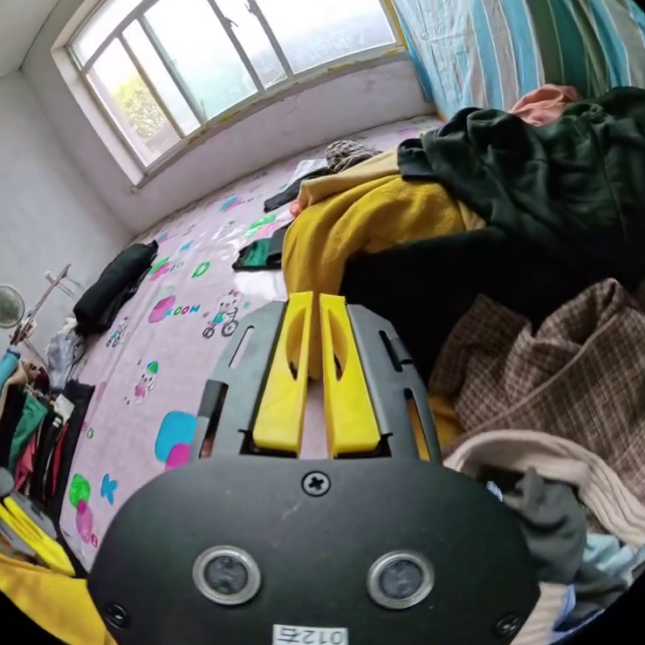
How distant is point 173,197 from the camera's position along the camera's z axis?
1.45m

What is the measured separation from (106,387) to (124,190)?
174.8 cm

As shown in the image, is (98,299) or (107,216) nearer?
(98,299)

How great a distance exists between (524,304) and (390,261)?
15.1 cm

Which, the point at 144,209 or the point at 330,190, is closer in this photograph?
the point at 330,190

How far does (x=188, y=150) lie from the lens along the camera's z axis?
117.5 cm

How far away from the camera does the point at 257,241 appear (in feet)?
2.22

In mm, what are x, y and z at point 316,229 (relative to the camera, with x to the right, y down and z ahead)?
(-6, -104, 261)

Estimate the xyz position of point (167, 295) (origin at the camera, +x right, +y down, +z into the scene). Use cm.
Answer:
(-53.8, -8.3, 74.1)

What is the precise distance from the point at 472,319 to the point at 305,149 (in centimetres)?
140.6

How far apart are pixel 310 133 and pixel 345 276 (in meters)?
1.32

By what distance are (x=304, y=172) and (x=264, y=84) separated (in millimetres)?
843

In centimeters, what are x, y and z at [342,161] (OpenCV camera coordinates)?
(4.5, -33.1, 43.9)

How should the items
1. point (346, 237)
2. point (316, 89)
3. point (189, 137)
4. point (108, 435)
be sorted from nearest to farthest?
1. point (346, 237)
2. point (108, 435)
3. point (316, 89)
4. point (189, 137)

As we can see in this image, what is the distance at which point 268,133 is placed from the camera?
1120 millimetres

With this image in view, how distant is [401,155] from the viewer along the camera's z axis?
269 millimetres

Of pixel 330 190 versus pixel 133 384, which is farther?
pixel 133 384

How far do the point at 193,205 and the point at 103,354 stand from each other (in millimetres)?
1227

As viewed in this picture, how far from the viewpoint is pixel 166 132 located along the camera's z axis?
118.2cm

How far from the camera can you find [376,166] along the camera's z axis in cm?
30.2

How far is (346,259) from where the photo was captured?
253 millimetres

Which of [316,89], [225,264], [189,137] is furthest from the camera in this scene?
[189,137]

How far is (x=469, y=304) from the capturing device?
0.758ft
